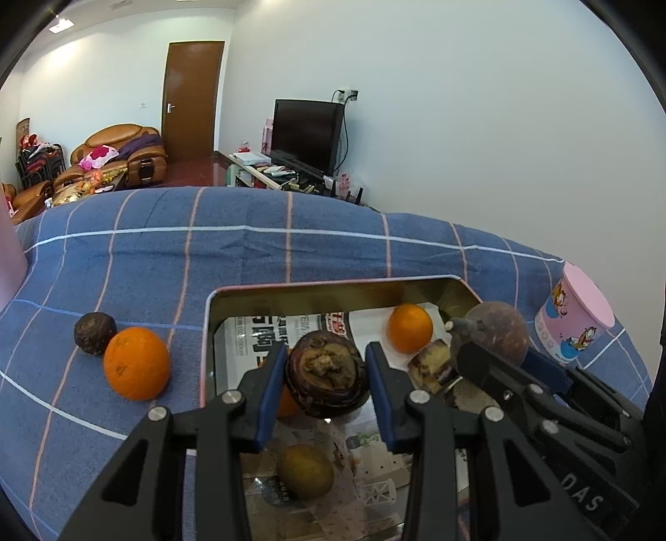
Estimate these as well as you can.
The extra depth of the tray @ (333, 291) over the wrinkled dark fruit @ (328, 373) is 7.6 cm.
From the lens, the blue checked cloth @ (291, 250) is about 21.4 cm away.
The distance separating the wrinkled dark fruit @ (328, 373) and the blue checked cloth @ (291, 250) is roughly 13.4 cm.
